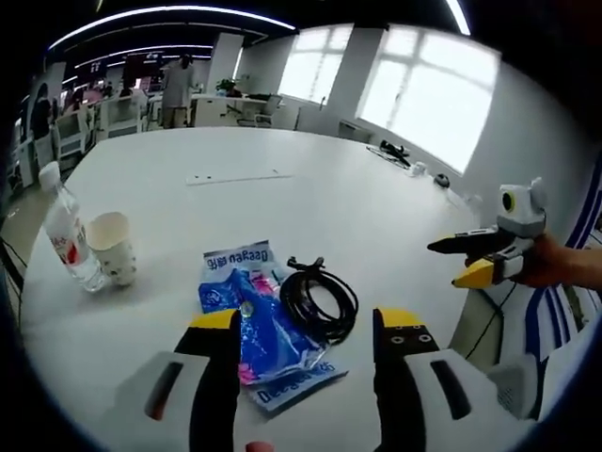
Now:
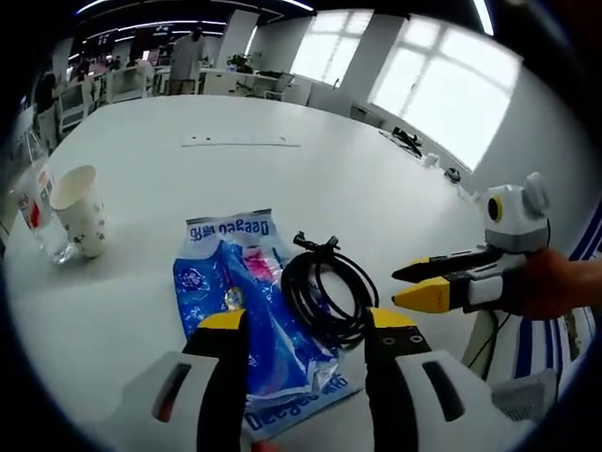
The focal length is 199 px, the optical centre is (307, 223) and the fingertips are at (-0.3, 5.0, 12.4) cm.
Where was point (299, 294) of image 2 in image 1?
[294, 304]
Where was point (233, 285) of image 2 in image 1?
[245, 300]
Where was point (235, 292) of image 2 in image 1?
[247, 305]
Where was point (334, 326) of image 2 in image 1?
[323, 326]
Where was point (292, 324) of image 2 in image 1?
[289, 325]
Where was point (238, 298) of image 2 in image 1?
[249, 309]
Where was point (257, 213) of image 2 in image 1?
[257, 244]
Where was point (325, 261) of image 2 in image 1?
[313, 277]
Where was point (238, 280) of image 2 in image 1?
[248, 296]
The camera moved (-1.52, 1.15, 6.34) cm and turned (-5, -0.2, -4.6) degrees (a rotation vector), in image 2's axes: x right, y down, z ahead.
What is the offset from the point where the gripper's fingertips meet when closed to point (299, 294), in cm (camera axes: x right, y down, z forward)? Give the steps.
In image 1: (294, 304)
Lens distortion: too large to triangulate
Estimated depth ≈ 16.9 cm
Right of the camera ≈ -0.7 cm
Down from the camera ≈ 6.2 cm
Offset = (right, down, depth) - fingertips = (-0.7, 6.2, 16.9) - (-0.3, 5.0, 12.4) = (-0.4, 1.2, 4.5) cm
Between the fingers? no
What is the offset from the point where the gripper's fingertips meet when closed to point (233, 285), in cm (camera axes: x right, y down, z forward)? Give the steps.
In image 1: (245, 300)
Lens distortion: too large to triangulate
Estimated depth ≈ 14.5 cm
Right of the camera ≈ -5.8 cm
Down from the camera ≈ 4.9 cm
Offset = (right, down, depth) - fingertips = (-5.8, 4.9, 14.5) - (-0.3, 5.0, 12.4) = (-5.5, -0.1, 2.1) cm
Between the fingers? no
